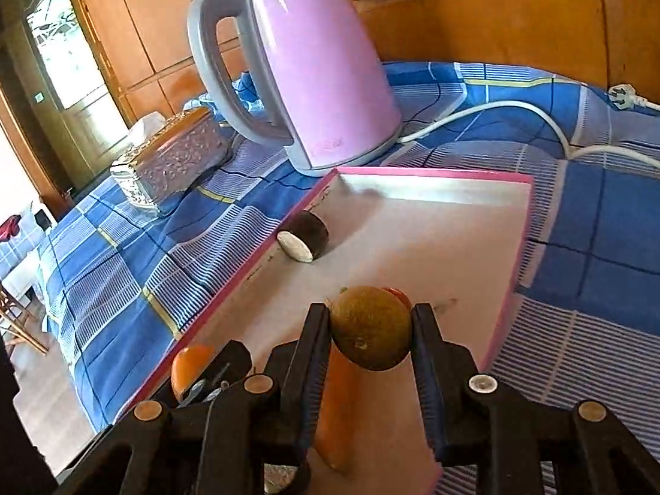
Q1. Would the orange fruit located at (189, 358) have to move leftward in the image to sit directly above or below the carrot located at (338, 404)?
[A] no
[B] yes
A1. A

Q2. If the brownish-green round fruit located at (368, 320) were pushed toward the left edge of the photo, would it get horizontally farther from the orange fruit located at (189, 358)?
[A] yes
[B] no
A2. B

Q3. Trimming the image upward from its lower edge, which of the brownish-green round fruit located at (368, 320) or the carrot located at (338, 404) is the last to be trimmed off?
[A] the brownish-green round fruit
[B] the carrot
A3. A

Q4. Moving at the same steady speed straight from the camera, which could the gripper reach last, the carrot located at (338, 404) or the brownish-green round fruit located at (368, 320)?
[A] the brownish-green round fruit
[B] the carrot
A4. B

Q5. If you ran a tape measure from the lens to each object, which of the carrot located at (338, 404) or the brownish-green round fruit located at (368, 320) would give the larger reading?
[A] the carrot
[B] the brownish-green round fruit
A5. A

